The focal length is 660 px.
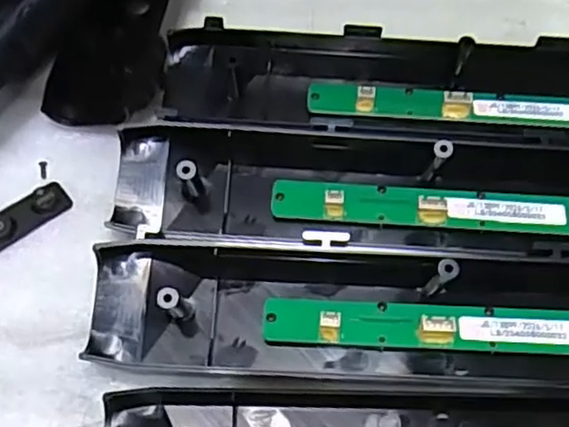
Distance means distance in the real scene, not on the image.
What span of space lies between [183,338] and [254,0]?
192 millimetres

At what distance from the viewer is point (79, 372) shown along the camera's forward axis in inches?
10.30

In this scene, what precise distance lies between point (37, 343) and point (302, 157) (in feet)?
0.456

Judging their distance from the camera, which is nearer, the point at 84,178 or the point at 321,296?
the point at 321,296

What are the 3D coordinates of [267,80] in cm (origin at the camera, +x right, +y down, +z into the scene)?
(-0.8, -6.3, 32.4)

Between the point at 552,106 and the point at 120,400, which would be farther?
the point at 552,106

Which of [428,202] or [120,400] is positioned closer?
[120,400]

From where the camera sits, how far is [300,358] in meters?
0.261

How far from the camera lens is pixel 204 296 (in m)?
0.272

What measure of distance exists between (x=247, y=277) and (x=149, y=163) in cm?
6.9

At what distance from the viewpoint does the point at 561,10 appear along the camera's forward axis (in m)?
0.352

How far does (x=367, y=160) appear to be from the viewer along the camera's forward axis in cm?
30.3

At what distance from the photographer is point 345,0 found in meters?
0.362

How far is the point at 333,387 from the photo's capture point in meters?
0.256

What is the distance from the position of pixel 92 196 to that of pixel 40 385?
0.086 metres

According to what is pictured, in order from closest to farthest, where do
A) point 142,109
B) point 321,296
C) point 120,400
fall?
1. point 120,400
2. point 321,296
3. point 142,109

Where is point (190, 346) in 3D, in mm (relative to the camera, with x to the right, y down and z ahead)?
(-38, 53, 264)

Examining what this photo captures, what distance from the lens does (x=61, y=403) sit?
255 mm

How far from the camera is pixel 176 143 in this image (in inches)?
11.84

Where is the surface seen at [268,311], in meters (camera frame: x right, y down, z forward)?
(-0.006, 0.040, 0.265)

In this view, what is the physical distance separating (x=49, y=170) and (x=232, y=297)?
107 millimetres

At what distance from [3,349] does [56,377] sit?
0.027 meters

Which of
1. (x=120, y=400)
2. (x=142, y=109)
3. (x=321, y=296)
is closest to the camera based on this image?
(x=120, y=400)
